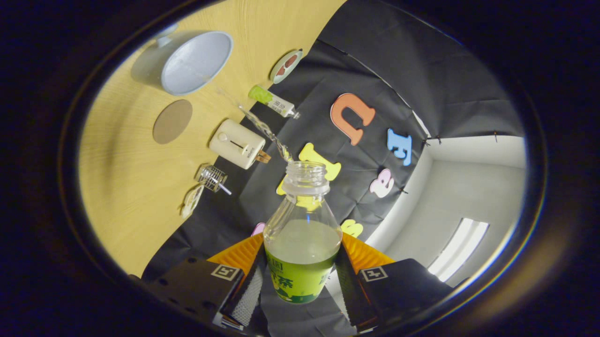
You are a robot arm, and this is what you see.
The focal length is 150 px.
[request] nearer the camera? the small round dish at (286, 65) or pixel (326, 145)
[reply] the small round dish at (286, 65)
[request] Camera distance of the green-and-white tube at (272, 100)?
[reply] 0.475 m
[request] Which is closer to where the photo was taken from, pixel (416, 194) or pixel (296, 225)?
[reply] pixel (296, 225)
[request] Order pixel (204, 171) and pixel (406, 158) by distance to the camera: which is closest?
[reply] pixel (204, 171)
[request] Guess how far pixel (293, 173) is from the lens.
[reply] 0.106 m
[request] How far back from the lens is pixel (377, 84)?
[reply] 0.775 m
